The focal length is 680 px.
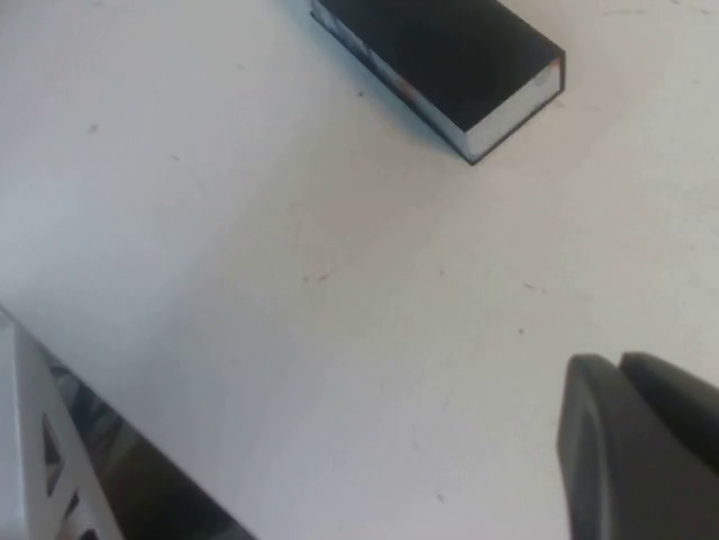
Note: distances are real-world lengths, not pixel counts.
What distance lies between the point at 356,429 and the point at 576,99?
0.23 m

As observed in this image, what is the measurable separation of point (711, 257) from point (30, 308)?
0.44 metres

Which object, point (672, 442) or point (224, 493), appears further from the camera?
point (224, 493)

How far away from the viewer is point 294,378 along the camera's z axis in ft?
1.34

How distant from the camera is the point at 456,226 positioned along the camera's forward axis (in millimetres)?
411

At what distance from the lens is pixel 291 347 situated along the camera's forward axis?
16.44 inches

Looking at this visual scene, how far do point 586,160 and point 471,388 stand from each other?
0.15 metres

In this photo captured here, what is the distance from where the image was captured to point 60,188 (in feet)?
1.73

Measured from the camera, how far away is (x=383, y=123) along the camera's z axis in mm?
455

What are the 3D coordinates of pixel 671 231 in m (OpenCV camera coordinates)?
(0.169, -0.029, 0.370)

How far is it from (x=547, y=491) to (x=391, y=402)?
9.4 cm

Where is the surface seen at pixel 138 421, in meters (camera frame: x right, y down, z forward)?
(-0.136, 0.085, 0.427)

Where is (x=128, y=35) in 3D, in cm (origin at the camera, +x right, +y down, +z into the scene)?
(-18.5, -20.2, 55.6)

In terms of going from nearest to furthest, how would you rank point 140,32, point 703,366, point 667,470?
point 667,470
point 703,366
point 140,32

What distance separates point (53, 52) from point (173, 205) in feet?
0.69

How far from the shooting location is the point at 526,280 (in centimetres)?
38.5

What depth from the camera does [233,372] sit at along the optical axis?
1.383 feet

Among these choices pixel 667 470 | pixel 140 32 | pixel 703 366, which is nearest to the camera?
pixel 667 470

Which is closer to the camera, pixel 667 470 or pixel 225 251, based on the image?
pixel 667 470

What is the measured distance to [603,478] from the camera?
0.257 ft

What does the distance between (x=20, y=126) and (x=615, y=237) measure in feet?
1.54

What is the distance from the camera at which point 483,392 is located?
36.9 cm

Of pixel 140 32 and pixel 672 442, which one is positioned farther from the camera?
pixel 140 32
